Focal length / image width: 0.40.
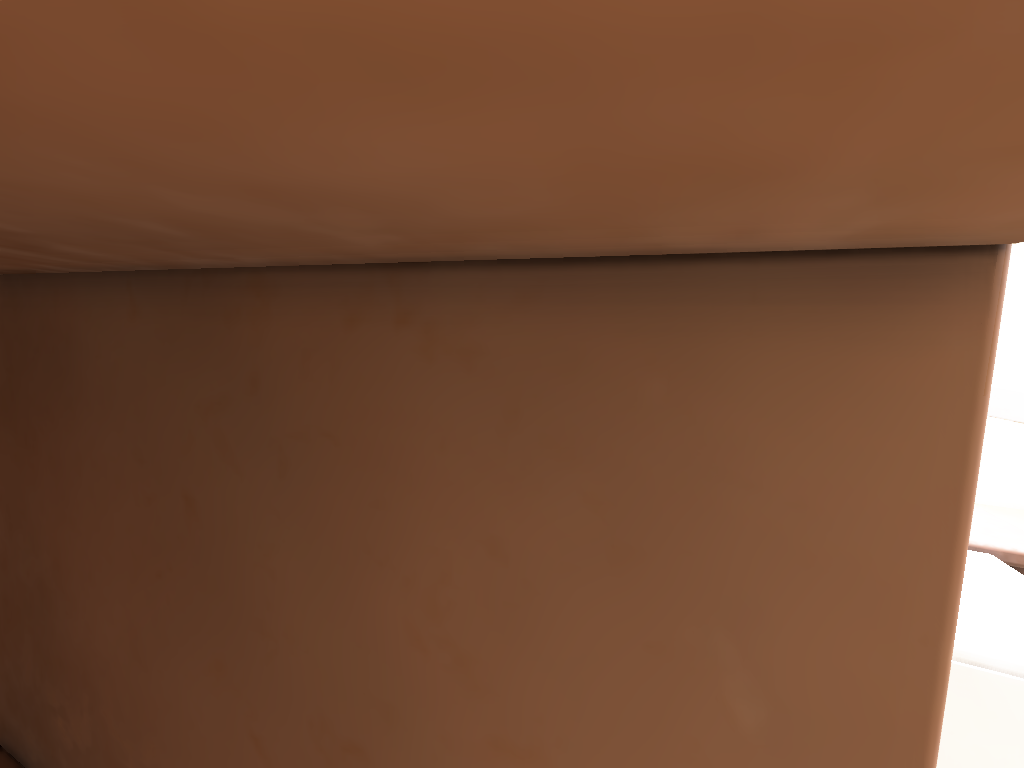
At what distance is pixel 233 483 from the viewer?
321 millimetres

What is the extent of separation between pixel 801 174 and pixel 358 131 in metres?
0.105

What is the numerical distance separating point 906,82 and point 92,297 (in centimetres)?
53.9

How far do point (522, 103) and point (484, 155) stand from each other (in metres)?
0.025

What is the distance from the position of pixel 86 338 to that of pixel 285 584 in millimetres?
303

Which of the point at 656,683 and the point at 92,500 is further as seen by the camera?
the point at 92,500

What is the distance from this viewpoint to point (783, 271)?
0.178 metres

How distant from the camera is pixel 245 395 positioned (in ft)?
1.020

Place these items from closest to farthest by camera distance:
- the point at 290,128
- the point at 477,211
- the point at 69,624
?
the point at 290,128 → the point at 477,211 → the point at 69,624

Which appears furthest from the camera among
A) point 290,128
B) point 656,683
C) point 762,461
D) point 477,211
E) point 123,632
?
point 123,632

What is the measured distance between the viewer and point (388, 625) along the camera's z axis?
10.59 inches

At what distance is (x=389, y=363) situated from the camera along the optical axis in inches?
10.20

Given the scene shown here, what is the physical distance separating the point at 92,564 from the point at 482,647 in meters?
0.412

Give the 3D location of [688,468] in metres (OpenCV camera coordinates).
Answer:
(0.080, 0.038, 0.196)

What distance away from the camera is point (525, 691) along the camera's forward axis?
23.4 centimetres

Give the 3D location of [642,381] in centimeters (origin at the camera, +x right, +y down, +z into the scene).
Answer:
(6.1, -0.1, 20.2)

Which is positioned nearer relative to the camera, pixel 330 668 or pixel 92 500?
pixel 330 668

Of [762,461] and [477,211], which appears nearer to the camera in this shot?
[477,211]

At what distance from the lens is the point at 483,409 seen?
0.236m

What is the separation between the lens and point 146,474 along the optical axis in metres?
0.364

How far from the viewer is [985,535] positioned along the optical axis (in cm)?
93.9

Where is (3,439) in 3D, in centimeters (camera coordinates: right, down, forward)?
(-55.0, 6.0, 46.7)

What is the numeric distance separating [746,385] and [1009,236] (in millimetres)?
90
